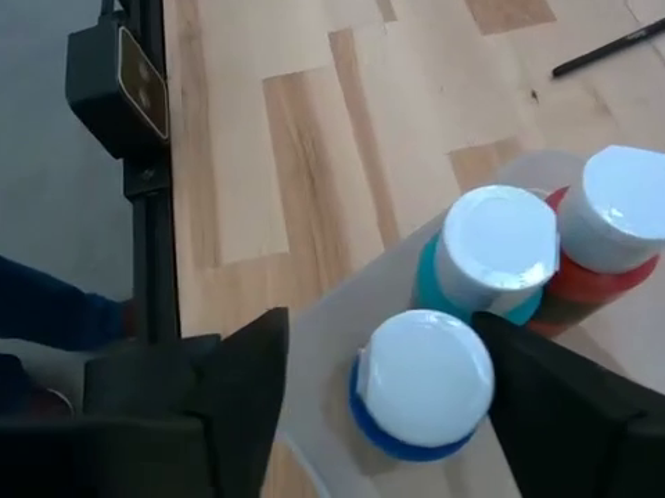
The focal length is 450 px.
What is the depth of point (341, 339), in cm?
19.8
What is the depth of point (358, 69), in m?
0.259
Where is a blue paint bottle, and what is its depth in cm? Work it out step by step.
Location: (421, 385)
Opposite edges: (365, 346), (478, 424)
Size in pixels = sqrt((478 - 365)^2 + (424 - 346)^2) = 137 px
Real size ≈ 2.4 cm
Depth = focal length * real size / size in pixels = 450 * 2.4 / 137 = 7.9 cm
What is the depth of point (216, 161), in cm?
24.0
